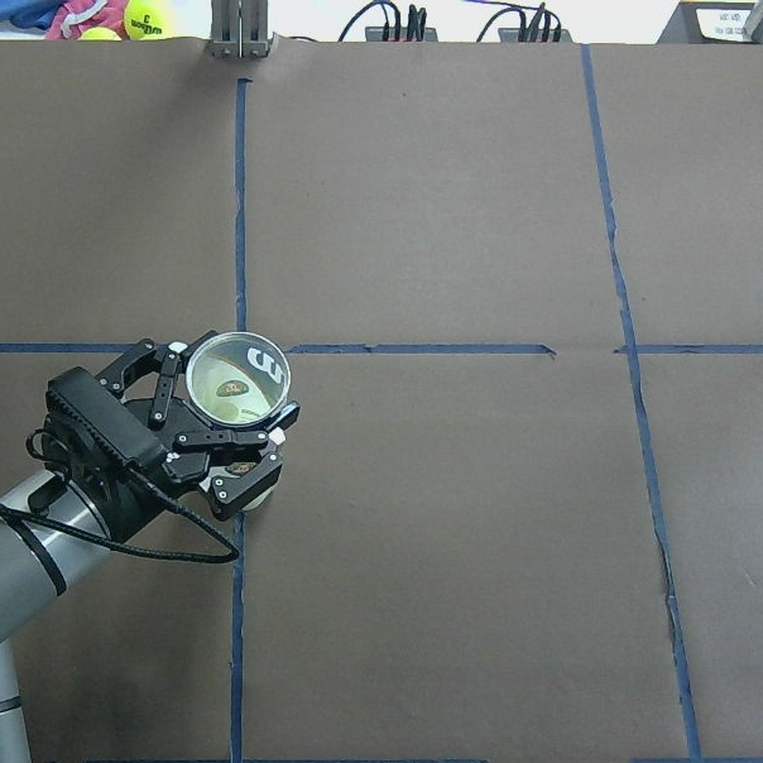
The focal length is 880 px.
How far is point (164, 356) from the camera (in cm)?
66.3
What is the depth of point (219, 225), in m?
0.947
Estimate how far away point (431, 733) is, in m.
0.767
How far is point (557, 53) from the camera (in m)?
1.035
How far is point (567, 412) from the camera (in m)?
0.878
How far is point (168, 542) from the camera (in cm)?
82.6
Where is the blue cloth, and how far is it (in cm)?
(41, 13), 116.8 cm
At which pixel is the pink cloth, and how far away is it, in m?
(113, 17), 1.146 m
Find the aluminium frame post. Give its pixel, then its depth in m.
(239, 30), 0.994 m
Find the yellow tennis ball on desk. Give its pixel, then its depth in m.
(144, 19), 1.123 m
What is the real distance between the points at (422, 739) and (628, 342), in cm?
45.2
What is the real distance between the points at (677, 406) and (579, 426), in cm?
10.4
